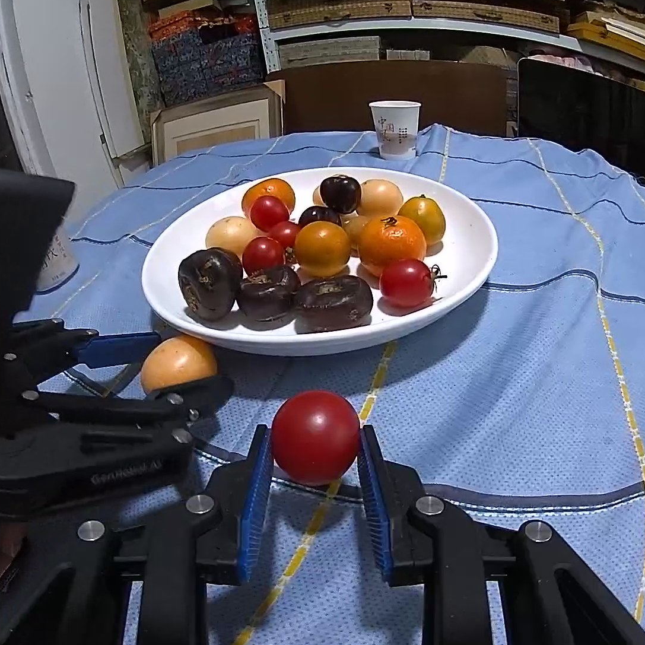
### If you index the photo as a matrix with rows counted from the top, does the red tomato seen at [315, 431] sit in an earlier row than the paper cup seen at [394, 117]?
no

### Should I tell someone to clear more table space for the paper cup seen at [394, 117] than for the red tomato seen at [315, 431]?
yes

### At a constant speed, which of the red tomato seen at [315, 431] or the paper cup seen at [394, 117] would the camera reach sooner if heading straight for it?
the red tomato

